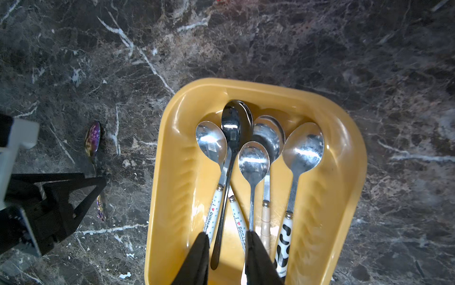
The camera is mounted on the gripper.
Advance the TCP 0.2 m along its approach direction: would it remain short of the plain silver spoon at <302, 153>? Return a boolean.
false
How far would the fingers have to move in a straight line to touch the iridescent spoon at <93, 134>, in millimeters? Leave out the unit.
271
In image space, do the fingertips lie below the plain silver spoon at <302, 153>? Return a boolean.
true
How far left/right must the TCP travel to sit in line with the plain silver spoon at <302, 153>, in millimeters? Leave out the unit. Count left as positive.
-77
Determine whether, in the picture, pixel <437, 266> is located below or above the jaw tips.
below
